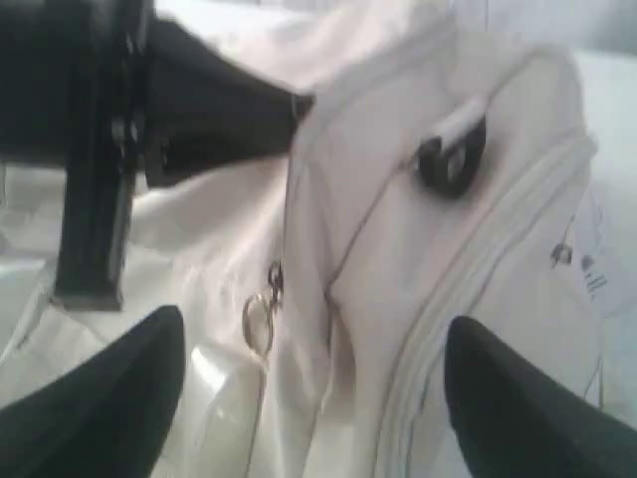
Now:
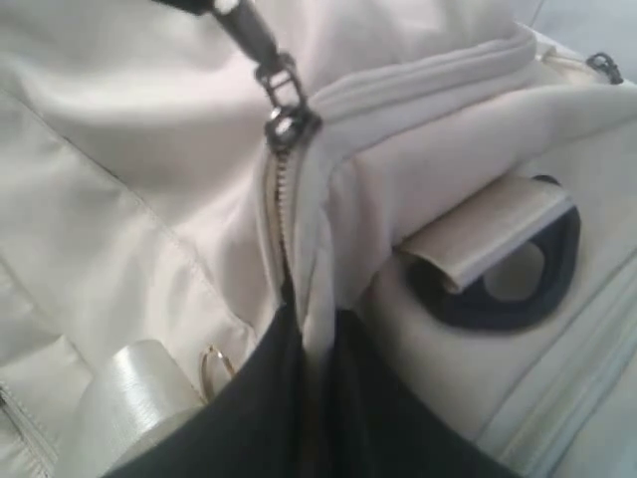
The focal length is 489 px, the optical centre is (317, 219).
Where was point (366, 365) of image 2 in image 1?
on the gripper
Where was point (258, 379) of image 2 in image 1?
on the gripper
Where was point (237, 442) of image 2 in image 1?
on the gripper
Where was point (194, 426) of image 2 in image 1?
on the gripper
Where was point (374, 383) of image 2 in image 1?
on the gripper
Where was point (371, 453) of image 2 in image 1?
on the gripper
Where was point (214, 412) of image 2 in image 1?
on the gripper
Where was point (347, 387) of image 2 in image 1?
on the gripper
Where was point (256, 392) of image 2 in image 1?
on the gripper
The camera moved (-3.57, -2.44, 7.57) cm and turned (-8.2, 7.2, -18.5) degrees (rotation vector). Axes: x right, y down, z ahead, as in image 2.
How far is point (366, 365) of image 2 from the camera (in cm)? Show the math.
Same point in image 1: it moves with the camera, so can't triangulate
Estimated depth ≈ 9.0 cm
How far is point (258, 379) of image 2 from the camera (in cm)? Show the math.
Same point in image 1: it moves with the camera, so can't triangulate
Estimated depth ≈ 8.4 cm
